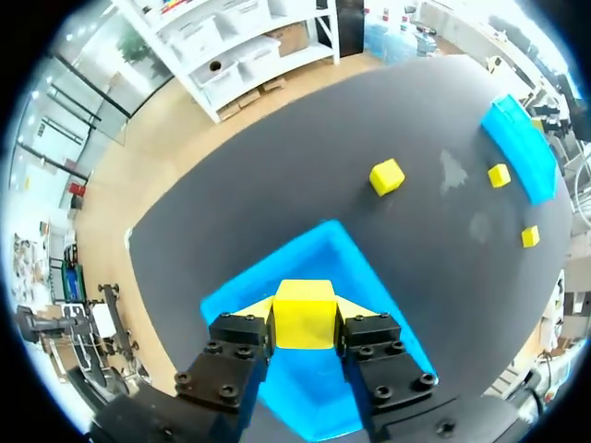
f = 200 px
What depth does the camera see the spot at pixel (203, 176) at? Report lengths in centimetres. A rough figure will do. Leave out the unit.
29

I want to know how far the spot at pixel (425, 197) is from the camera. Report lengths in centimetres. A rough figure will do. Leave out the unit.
23

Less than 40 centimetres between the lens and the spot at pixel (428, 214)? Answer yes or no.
Yes.

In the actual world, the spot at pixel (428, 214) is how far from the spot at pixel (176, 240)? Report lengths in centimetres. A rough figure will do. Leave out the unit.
38

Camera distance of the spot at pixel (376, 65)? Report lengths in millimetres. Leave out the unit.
1172

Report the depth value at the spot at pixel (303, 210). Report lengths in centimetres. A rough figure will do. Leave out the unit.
25

